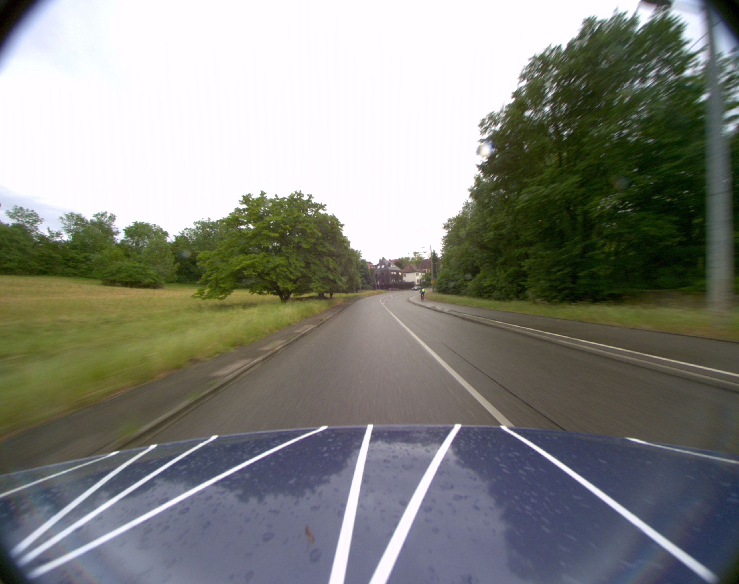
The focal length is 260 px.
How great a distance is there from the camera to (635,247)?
14.0 meters

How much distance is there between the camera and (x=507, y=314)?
14826mm

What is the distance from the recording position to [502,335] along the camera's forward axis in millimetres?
9256

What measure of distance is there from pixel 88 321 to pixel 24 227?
7047 centimetres

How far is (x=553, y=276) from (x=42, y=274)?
8392cm

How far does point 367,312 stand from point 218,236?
70990 millimetres

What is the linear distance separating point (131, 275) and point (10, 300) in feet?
77.8

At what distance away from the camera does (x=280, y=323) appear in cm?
1139

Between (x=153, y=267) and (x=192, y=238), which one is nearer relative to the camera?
(x=153, y=267)

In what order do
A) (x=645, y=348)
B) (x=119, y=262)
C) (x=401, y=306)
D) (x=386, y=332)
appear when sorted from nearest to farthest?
1. (x=645, y=348)
2. (x=386, y=332)
3. (x=401, y=306)
4. (x=119, y=262)

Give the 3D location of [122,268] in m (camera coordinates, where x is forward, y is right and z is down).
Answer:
(45.39, -43.50, -4.59)

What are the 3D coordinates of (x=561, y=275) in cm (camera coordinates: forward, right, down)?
(1377, 1010, -100)

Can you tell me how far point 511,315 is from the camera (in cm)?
1407

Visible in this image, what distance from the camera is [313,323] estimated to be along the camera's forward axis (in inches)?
516

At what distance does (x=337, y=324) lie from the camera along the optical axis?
13.3m

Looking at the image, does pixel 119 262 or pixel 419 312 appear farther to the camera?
pixel 119 262

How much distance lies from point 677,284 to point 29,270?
84742 mm

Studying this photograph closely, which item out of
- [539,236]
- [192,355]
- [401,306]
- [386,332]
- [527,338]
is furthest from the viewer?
[401,306]

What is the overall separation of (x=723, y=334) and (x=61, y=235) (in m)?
87.2

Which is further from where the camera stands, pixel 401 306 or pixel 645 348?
pixel 401 306

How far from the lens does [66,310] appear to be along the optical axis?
887 inches

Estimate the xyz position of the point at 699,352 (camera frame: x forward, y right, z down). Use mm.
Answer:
(5725, 7255, 1258)

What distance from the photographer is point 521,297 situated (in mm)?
22902
